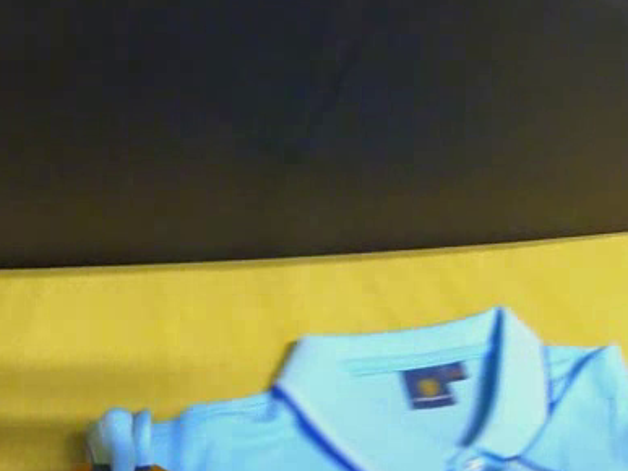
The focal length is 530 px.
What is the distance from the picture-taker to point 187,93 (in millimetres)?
223

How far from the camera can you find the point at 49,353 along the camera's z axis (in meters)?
0.259

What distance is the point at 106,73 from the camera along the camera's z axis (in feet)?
0.663

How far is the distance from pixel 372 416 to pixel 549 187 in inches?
9.18

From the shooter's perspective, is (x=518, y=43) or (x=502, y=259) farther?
(x=502, y=259)

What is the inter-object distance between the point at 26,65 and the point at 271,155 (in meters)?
0.130

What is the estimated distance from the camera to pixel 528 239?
431 millimetres

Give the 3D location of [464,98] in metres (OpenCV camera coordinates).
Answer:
(0.087, -0.081, 0.270)

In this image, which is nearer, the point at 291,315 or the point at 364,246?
the point at 291,315

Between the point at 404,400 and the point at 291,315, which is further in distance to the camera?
the point at 291,315

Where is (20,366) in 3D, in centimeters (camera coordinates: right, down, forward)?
(-15.6, 8.3, 24.6)

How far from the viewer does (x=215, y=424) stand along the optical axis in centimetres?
24.2

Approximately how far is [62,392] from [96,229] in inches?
4.26

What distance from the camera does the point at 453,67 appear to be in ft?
0.823

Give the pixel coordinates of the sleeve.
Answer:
(129,440)

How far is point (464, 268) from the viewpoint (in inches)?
15.14

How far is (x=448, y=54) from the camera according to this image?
9.58 inches

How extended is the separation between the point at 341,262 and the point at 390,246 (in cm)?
3.9
